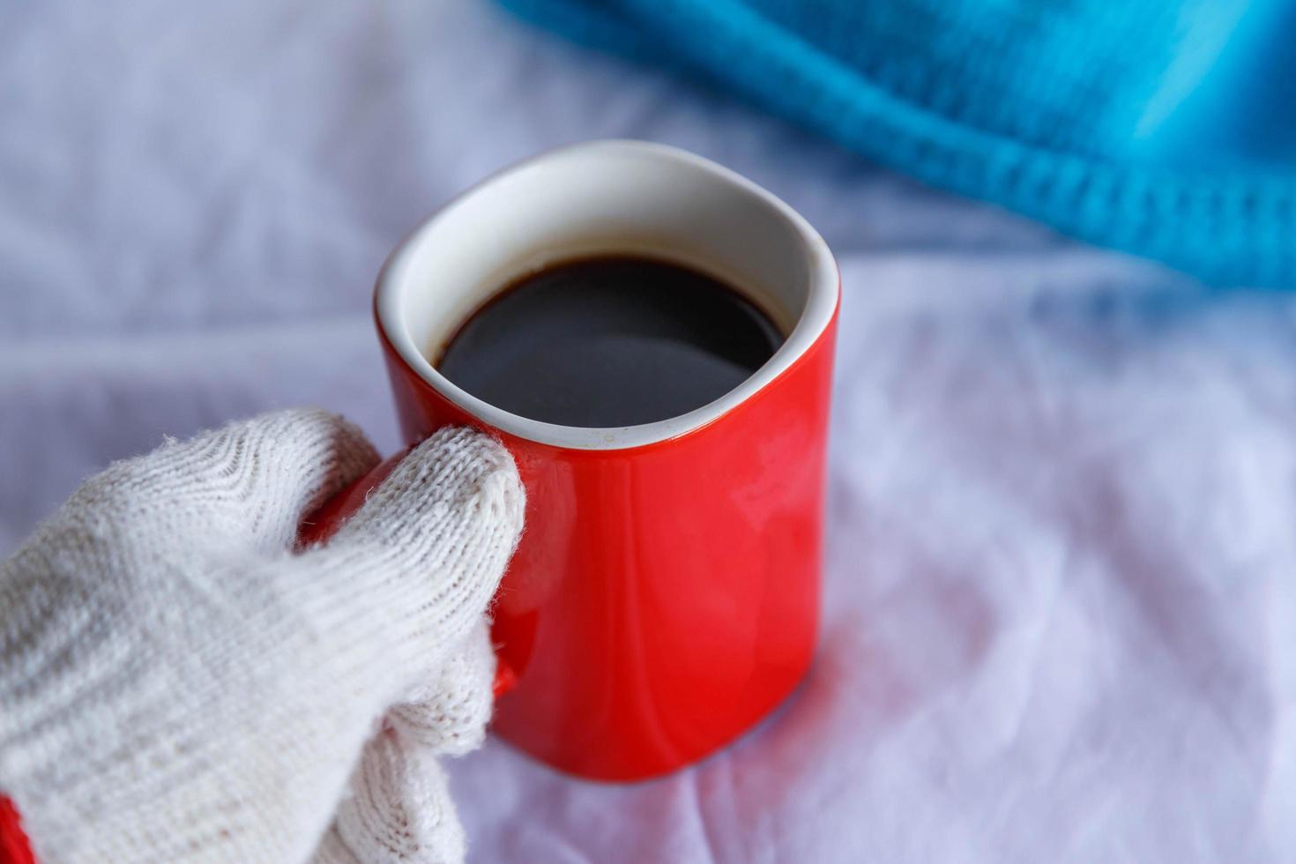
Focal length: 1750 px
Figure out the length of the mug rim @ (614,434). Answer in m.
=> 0.075 m
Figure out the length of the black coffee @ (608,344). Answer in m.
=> 0.065 m
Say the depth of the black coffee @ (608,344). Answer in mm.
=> 329 mm
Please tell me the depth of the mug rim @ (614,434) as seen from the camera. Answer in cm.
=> 27.4 cm
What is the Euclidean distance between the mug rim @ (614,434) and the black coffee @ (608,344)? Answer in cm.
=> 5.8 cm
